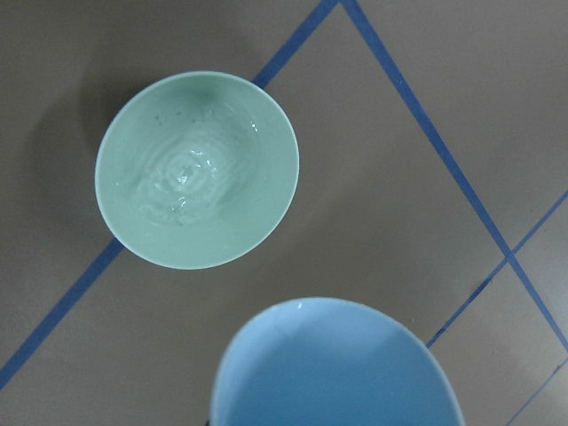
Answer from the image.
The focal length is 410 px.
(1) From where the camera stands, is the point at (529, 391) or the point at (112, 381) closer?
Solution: The point at (112, 381).
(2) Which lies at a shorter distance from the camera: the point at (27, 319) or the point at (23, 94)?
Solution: The point at (23, 94).
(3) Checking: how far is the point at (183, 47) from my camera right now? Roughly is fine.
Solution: 25cm.
